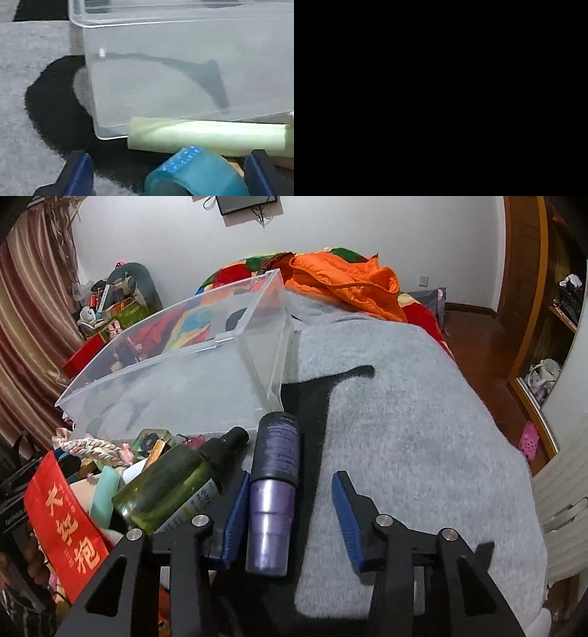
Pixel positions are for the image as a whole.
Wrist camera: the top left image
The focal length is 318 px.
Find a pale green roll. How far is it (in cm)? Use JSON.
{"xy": [237, 141], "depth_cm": 13.7}
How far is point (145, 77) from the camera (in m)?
0.135
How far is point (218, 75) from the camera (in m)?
0.146
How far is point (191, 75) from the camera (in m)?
0.142
